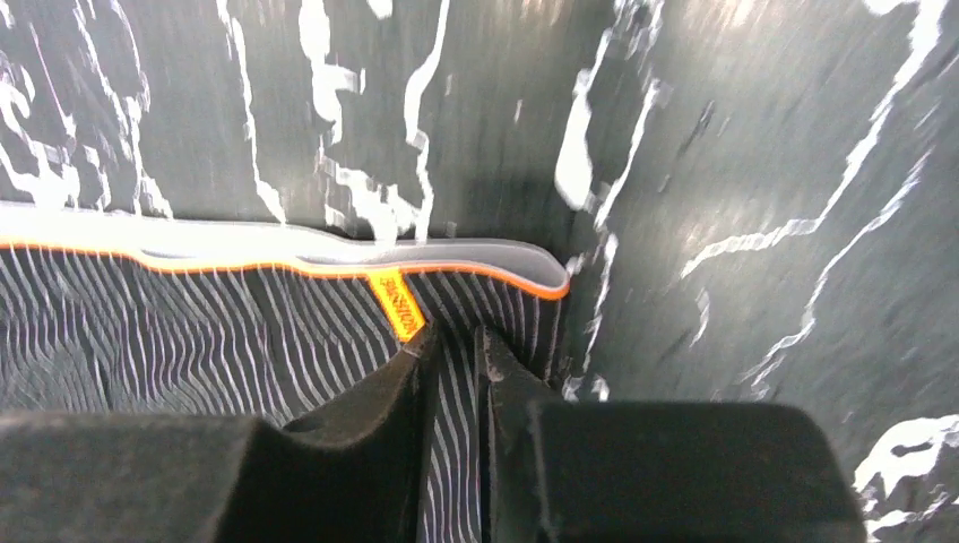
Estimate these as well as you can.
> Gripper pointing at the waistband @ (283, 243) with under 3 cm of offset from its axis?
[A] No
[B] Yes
A
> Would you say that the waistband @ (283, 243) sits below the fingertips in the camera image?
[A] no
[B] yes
A
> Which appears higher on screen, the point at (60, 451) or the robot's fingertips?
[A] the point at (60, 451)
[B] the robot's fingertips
B
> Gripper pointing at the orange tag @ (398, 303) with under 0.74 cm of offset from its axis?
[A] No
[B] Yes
A
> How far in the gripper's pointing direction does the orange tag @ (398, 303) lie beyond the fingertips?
1.0 cm
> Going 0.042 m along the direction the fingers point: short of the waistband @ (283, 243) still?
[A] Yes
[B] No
B
